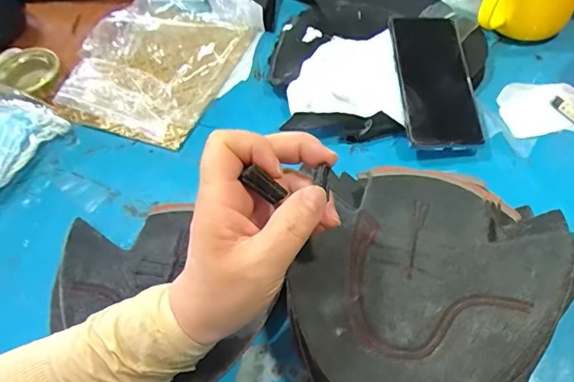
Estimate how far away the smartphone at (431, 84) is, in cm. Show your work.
Opposite edges: (424, 17), (445, 149)
True span across the view ≈ 13.0 cm
Span in pixels = √((445 - 424)² + (149 - 17)²) = 134 px
Focal length ≈ 450 px
Distance = focal length · true span / span in pixels = 450 · 13.0 / 134 = 43.7 cm
